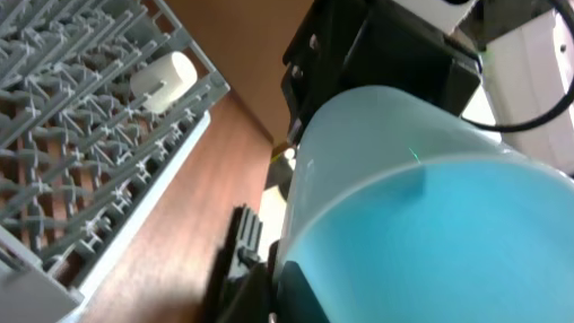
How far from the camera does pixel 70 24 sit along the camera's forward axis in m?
0.52

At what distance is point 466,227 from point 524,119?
0.25m

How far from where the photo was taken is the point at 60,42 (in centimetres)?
45.8

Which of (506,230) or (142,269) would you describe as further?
(142,269)

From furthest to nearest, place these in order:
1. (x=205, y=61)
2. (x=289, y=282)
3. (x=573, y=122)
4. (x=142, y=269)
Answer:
(x=205, y=61), (x=142, y=269), (x=573, y=122), (x=289, y=282)

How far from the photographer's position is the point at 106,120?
0.50m

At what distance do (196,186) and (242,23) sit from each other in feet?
1.47

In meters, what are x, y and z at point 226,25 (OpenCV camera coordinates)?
(-0.146, -0.328, 0.871)

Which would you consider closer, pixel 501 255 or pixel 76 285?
pixel 501 255

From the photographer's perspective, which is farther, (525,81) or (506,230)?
(525,81)

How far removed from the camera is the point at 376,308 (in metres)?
0.12

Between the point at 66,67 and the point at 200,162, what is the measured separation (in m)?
0.27

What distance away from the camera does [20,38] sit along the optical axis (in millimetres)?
445

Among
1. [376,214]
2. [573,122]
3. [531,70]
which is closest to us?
[376,214]

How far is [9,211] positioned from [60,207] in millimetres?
61

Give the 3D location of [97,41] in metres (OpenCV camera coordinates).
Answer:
(-0.287, -0.182, 0.541)

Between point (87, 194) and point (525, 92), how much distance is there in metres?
0.46

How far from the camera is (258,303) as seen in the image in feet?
0.23

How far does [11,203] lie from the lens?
0.35 m

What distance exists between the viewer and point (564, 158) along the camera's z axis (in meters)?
0.35

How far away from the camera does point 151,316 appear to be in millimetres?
445

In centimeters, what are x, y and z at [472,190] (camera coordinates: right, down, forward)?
(6.0, 0.9, 11.9)

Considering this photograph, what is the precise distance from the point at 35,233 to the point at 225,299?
267mm
